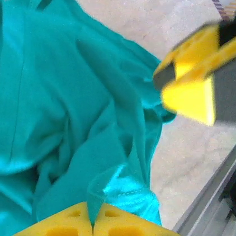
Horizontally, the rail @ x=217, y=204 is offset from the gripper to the right.
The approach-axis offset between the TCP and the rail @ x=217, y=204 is 181 millimeters.
